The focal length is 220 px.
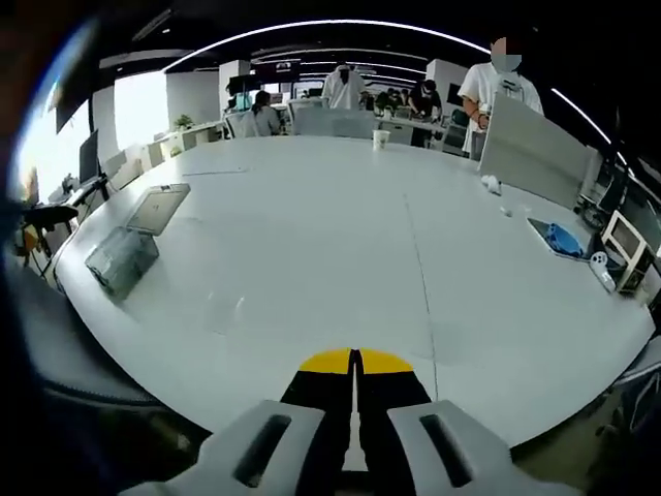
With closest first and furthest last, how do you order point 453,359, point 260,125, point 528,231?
point 453,359 < point 528,231 < point 260,125

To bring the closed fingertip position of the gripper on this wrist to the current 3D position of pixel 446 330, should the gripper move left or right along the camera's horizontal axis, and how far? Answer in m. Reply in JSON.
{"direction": "right", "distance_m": 0.098}

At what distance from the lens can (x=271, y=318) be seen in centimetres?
21.1

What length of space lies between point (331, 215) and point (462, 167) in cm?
71.6

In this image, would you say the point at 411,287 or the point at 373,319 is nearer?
the point at 373,319

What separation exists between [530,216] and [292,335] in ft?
2.34

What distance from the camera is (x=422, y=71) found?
4.25 m

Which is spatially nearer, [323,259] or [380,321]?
[380,321]

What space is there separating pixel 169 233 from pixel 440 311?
0.47m

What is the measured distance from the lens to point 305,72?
14.278 feet

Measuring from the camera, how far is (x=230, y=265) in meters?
0.27

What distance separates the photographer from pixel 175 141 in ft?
9.16

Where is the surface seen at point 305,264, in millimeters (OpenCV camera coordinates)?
(-54, 15, 280)

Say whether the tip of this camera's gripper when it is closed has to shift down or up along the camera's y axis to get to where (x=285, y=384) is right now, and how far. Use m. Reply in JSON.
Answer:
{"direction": "down", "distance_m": 0.060}

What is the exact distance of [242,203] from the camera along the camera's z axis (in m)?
0.41

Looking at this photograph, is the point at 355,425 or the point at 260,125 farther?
the point at 260,125

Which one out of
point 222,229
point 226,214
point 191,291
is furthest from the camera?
point 226,214

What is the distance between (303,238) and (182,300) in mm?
197

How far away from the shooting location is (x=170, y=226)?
33.3 cm

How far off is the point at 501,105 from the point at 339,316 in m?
0.89

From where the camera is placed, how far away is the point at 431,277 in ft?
0.90

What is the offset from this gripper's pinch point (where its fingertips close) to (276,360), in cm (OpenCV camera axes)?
(-7.7, 4.4, 4.9)

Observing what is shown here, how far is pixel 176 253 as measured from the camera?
0.904ft

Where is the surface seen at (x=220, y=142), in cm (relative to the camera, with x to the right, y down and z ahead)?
(-77.9, -68.0, 105.3)

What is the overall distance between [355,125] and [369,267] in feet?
3.32

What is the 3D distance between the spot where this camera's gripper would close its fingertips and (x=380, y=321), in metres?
0.10

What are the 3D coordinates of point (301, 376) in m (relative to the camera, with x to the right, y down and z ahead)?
(-0.019, 0.052, 0.079)
